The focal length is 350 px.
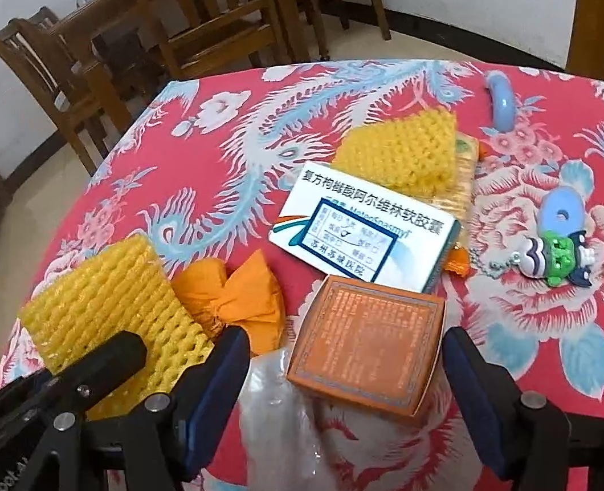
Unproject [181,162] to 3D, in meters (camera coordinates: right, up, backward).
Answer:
(-0.109, 0.072, -0.294)

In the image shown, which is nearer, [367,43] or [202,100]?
[202,100]

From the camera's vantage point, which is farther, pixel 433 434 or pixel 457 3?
pixel 457 3

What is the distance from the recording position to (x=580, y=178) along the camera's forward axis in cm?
17.6

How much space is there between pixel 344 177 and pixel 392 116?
0.385 ft

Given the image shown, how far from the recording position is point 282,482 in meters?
0.112

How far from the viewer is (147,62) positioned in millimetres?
1103

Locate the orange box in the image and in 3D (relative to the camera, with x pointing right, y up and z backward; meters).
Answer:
(367, 348), at (0.022, -0.035, -0.115)

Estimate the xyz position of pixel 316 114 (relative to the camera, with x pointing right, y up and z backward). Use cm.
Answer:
(1.0, 11.1, -28.2)

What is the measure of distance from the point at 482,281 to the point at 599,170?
5.36 inches

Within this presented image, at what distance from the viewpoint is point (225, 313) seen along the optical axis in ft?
0.565

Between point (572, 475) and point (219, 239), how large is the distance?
0.783 ft

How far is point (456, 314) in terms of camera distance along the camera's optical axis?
0.155m

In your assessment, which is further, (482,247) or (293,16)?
(293,16)

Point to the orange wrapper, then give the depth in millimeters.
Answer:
(239, 296), 175 millimeters

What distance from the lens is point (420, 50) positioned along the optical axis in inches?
55.08

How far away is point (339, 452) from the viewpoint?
13.4 cm

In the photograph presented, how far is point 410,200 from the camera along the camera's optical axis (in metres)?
0.153

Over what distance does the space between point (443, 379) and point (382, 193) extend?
0.091 metres
